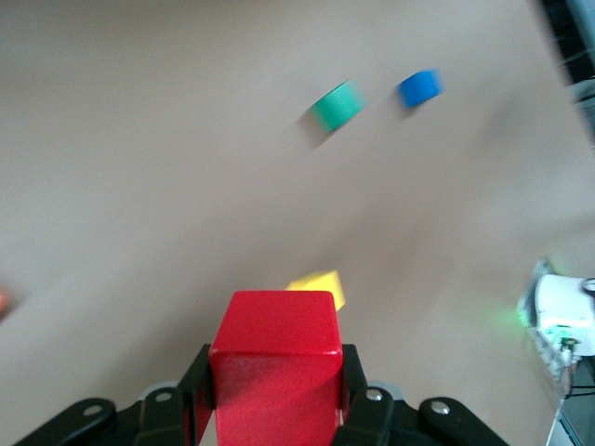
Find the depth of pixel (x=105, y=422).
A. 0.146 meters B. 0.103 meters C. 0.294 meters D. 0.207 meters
B
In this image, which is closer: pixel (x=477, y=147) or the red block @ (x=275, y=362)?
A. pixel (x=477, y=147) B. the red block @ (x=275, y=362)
B
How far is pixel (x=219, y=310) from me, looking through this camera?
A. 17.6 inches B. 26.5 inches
A
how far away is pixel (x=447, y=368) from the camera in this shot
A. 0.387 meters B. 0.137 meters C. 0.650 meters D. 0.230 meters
C
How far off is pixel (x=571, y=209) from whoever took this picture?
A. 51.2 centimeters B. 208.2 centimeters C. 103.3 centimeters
C
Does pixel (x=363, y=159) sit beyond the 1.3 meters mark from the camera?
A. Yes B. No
B
